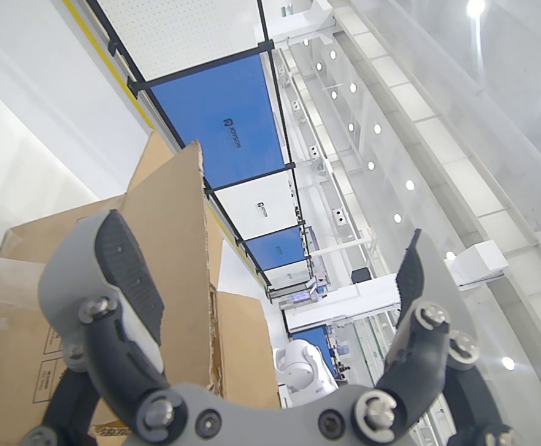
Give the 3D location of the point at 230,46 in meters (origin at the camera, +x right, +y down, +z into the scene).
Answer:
(-0.296, -1.296, 2.100)

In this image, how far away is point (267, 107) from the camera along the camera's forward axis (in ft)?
8.434

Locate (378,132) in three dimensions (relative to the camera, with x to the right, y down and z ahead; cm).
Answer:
(237.9, -198.5, 637.7)

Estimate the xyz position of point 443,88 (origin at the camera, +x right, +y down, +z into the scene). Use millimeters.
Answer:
(3005, -2335, 4937)

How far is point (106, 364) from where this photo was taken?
0.072 metres

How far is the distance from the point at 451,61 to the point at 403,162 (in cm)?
196.9

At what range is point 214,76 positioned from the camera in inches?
89.33

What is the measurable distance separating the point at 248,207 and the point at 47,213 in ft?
10.645

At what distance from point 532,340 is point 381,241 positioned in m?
3.118

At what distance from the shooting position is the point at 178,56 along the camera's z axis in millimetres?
2093

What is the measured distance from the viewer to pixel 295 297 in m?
5.647

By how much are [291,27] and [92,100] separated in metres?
6.150

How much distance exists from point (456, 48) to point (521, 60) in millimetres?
1149

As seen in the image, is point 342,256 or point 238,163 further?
point 342,256

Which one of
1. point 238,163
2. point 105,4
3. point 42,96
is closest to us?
point 42,96

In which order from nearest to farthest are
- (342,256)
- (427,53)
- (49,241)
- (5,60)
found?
(49,241) < (5,60) < (427,53) < (342,256)

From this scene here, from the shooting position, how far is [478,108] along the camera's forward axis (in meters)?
4.412

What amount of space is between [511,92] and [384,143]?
2586 mm

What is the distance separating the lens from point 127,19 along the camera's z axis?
6.037ft

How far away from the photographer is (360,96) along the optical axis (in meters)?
6.710

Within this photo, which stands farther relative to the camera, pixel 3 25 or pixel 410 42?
pixel 410 42

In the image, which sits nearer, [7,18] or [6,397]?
[6,397]

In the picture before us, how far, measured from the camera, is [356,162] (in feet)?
23.657
